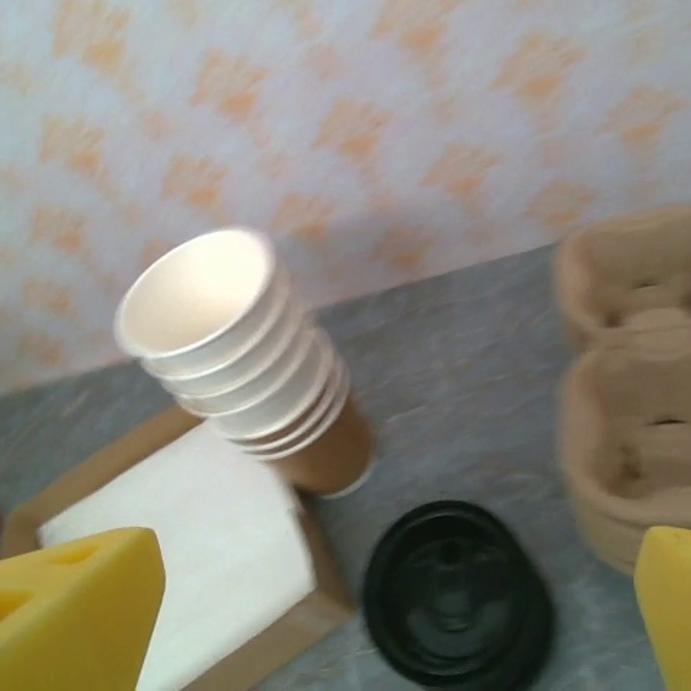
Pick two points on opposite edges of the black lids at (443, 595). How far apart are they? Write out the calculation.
True span ~ 9.8 cm
Endpoints: (362, 595), (549, 595)
Span in pixels = 549 - 362 = 187 px
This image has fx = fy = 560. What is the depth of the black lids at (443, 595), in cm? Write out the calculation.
Distance from the camera = focal length * true span / span in pixels = 560 * 9.8 / 187 = 29.3 cm
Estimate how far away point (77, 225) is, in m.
0.50
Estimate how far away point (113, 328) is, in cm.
59.8
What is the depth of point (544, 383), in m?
0.42
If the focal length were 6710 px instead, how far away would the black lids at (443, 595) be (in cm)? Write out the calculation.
Distance from the camera = focal length * true span / span in pixels = 6710 * 9.8 / 187 = 351.6 cm
